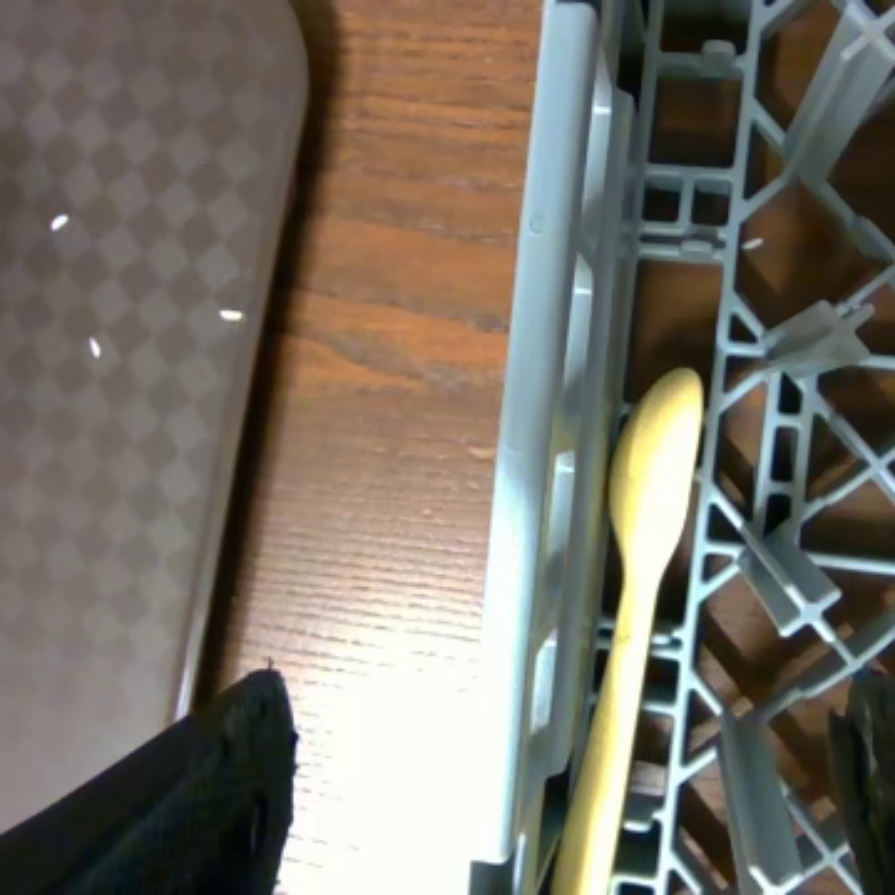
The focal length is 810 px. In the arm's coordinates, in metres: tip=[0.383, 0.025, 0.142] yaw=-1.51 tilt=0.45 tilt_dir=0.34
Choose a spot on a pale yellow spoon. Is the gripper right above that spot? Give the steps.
Pale yellow spoon: at (657, 446)
Where the gripper would land: (615, 574)
Offset right in the image ≈ 0.010 m
Offset up in the image ≈ 0.034 m
Image right, in the arm's axes = (cos(yaw), sin(yaw)) = (cos(-1.51), sin(-1.51)) = (0.061, -0.998)
Image up, in the arm's axes = (-sin(yaw), cos(yaw)) = (0.998, 0.061)
Move = offset right · image right + offset up · image up = 0.010 · (0.061, -0.998) + 0.034 · (0.998, 0.061) = (0.035, -0.008) m
Goal = tip + move = (0.383, 0.025) + (0.035, -0.008) = (0.418, 0.017) m
Distance to move = √(0.035² + (-0.008)²) = 0.036 m
Lined up (within 0.02 m)? 0.036 ≥ 0.02, so no
